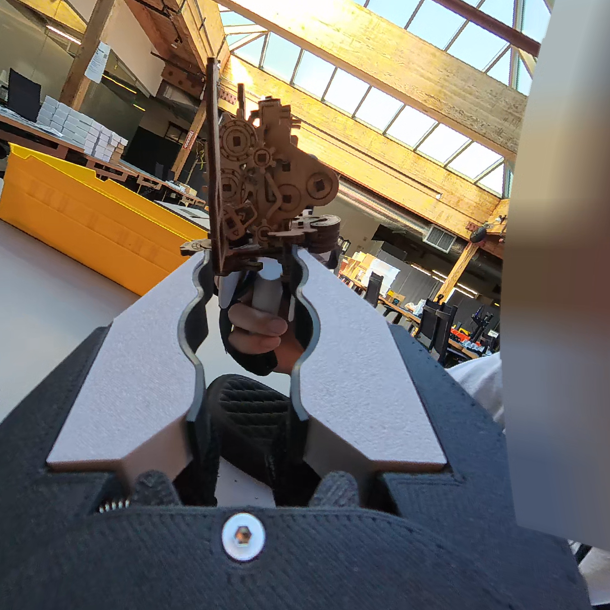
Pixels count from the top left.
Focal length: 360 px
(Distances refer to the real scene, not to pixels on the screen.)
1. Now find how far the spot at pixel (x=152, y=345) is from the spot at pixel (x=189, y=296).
About 2.1 cm.
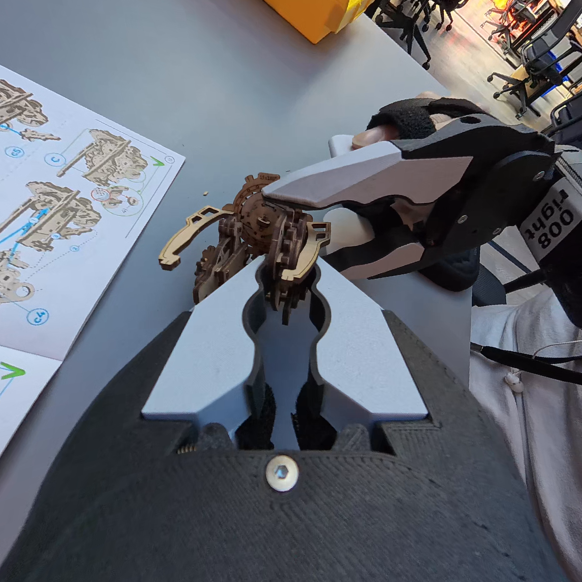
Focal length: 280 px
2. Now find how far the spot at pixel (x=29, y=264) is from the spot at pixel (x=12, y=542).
About 11.7 cm.
